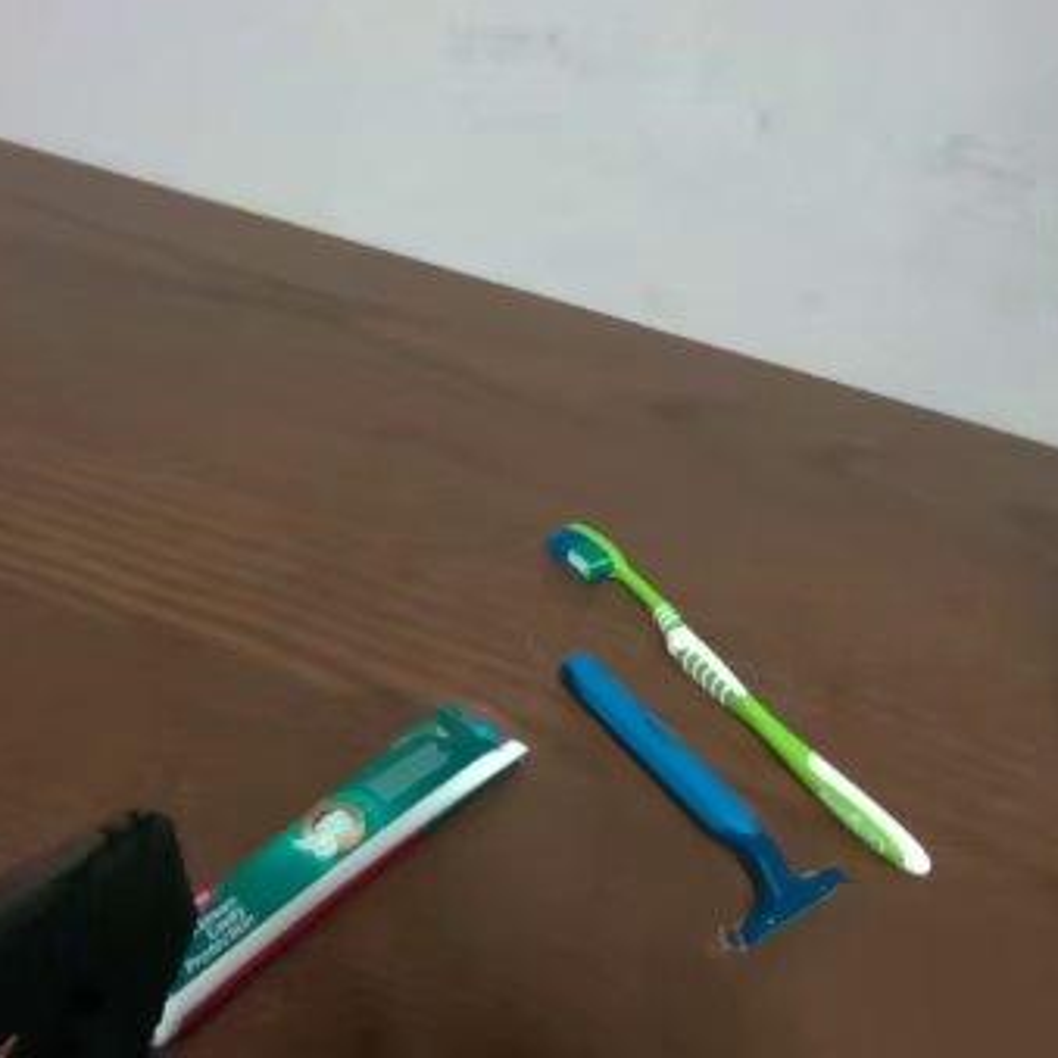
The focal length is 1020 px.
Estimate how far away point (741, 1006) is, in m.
0.265
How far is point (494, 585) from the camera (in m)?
0.383
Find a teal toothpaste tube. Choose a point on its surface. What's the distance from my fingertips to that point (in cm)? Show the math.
Where the fingertips would meet: pixel (635, 858), depth ~ 9.5 cm
Teal toothpaste tube: pixel (454, 756), depth ~ 29.5 cm
Forward = object depth - fingertip depth = 29.5 - 9.5 = 20.0 cm
Right of the fingertips ~ -5.5 cm
Down from the fingertips ~ 4.1 cm
Total distance = sqrt(forward**2 + right**2 + down**2) = sqrt(20.0**2 + (-5.5)**2 + 4.1**2) = 21.1 cm
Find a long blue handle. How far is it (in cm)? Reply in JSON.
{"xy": [613, 703], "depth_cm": 33.0}
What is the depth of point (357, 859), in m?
0.256
